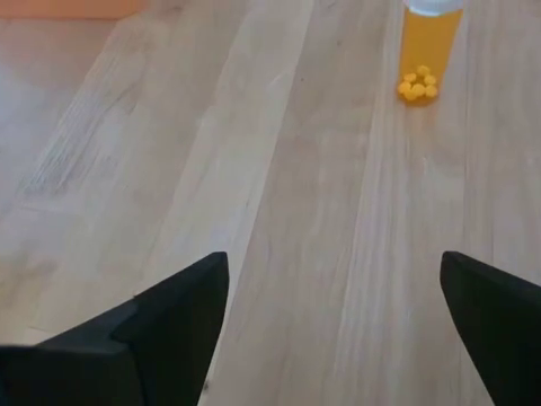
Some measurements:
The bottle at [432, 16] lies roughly 4 inches from the fingertips.
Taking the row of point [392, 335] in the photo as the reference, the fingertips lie above it.
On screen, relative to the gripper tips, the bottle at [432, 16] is higher.
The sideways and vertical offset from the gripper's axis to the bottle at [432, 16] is 2 inches to the right and 3 inches up.
